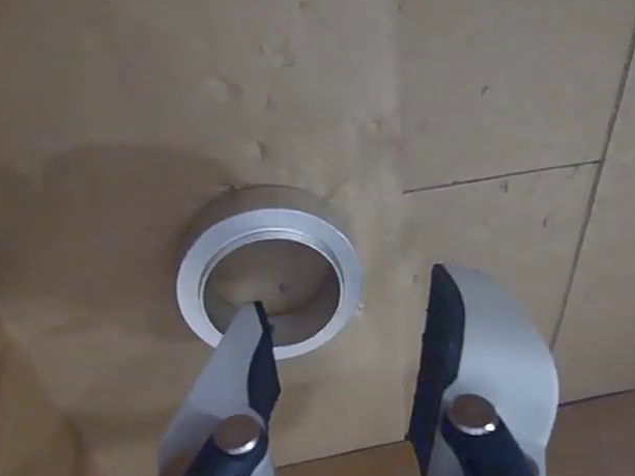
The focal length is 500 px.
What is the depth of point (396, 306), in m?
0.165
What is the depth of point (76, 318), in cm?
14.2
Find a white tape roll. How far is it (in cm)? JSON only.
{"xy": [307, 288], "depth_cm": 15.1}
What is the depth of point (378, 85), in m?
0.119
